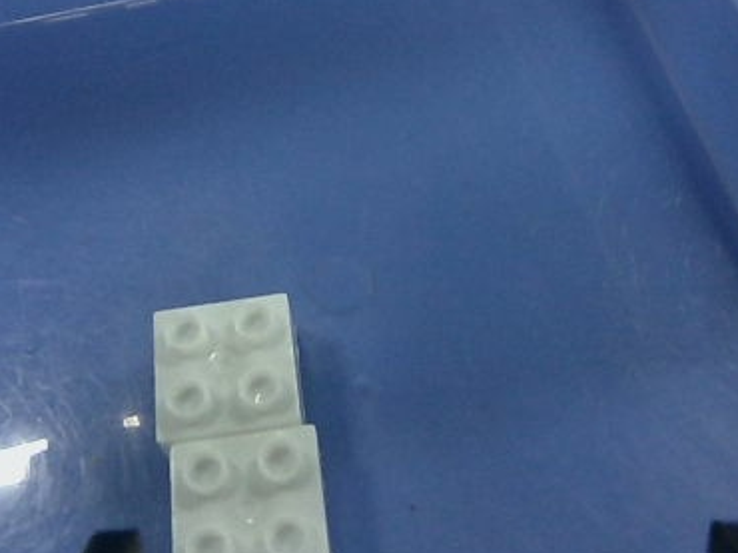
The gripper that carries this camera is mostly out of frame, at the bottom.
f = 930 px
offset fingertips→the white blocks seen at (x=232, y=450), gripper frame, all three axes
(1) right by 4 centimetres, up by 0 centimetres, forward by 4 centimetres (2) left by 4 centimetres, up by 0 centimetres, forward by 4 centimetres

(2) left by 4 centimetres, up by 0 centimetres, forward by 4 centimetres

